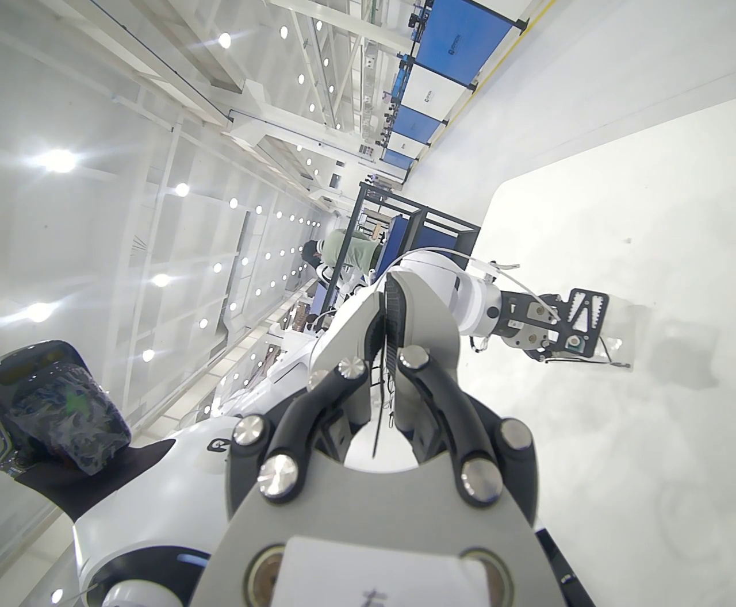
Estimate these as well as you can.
Can you tell me which is farther away, the point at (273, 253) or the point at (509, 521)?
Answer: the point at (273, 253)
Find which of the point at (658, 302) and the point at (582, 69) lies farther from the camera.
Answer: the point at (582, 69)
Find the depth of the point at (158, 372). Give it in mm. Roughly is fine.
Answer: 4315mm
What's the camera depth reading for the point at (516, 379)? Give it in mm. Roughly is fine.
Answer: 506mm
what is distance of the point at (646, 266) to the camera
Give it in mm. Roughly is fine.
Answer: 346mm
